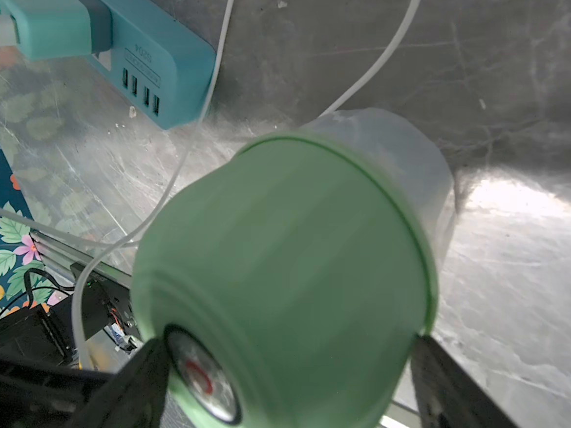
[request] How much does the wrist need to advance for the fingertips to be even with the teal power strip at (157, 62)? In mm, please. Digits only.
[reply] 123
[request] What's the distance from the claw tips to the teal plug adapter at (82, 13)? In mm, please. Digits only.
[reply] 193
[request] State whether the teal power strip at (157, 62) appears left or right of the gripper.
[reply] left
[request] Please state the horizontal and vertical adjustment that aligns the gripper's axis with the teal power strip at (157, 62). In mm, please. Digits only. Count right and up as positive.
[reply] [-70, 56]
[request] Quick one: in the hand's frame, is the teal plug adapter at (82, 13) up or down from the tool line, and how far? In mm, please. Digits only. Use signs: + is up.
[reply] 78
